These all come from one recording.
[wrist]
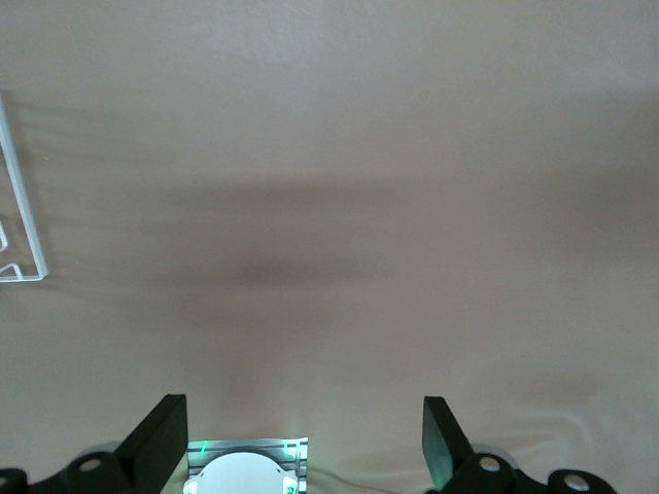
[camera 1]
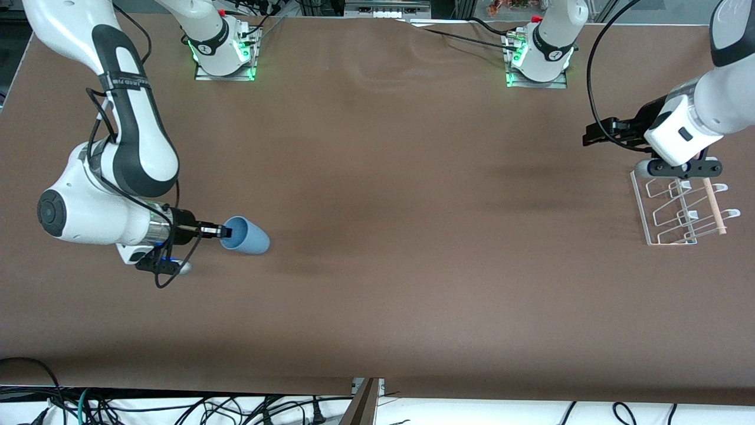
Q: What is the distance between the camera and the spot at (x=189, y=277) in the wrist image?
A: Approx. 21.2 inches.
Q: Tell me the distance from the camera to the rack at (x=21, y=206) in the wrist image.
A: Approx. 18.7 inches.
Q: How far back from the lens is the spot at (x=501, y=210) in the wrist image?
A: Approx. 21.8 inches.
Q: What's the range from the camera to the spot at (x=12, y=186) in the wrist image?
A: Approx. 18.4 inches.
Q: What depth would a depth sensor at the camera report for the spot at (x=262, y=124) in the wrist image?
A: Approx. 18.7 inches.
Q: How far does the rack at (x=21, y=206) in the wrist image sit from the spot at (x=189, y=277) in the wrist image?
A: Approx. 8.3 inches.
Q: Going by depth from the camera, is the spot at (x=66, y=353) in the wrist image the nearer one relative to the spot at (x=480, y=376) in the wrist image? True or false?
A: True.
